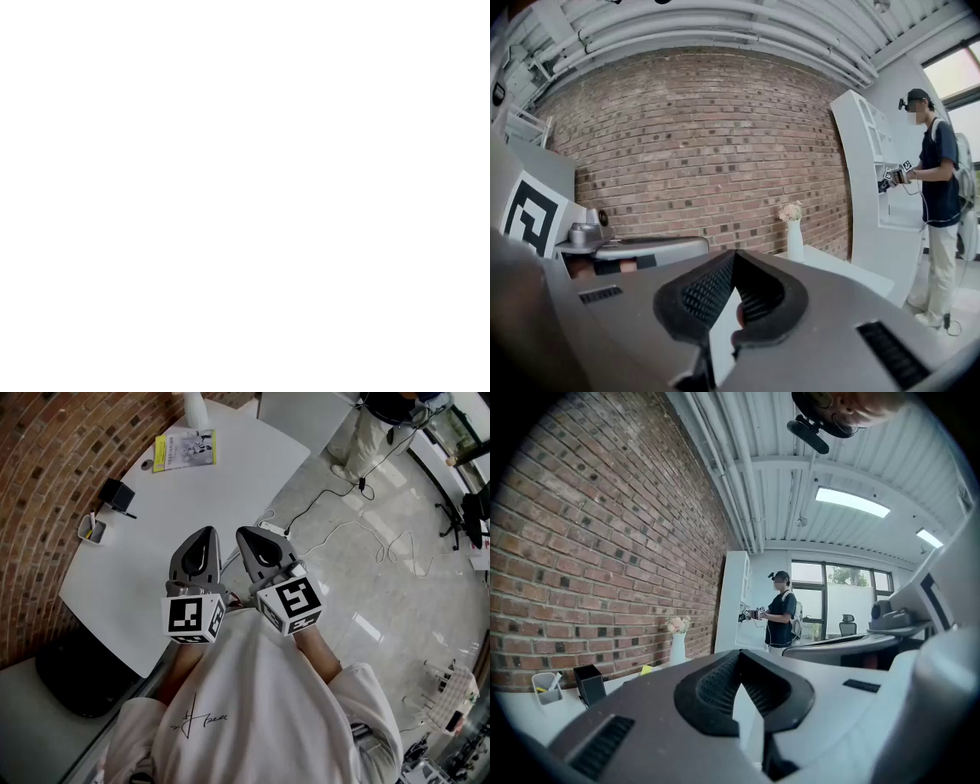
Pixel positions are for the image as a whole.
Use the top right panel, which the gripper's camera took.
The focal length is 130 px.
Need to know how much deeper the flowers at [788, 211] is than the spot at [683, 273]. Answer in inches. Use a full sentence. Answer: Compared with the spot at [683, 273], the flowers at [788, 211] are farther from the lens by 22.8 in.
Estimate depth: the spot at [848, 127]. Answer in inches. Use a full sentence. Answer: The image puts the spot at [848, 127] at a depth of 31.0 in.
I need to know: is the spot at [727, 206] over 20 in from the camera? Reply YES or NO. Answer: YES.
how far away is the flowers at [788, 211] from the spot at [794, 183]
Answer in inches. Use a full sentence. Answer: The estimated distance from the flowers at [788, 211] to the spot at [794, 183] is 11.3 in.
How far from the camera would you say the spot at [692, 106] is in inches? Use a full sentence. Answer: The z-distance from the camera to the spot at [692, 106] is 28.0 in.
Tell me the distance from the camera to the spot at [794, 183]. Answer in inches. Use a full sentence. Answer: Looking through the camera, the spot at [794, 183] is about 33.2 in away.
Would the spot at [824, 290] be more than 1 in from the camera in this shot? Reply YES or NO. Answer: YES.
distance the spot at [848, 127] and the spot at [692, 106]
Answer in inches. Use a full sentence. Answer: Measured in 3D, the distance from the spot at [848, 127] to the spot at [692, 106] is 49.3 in.
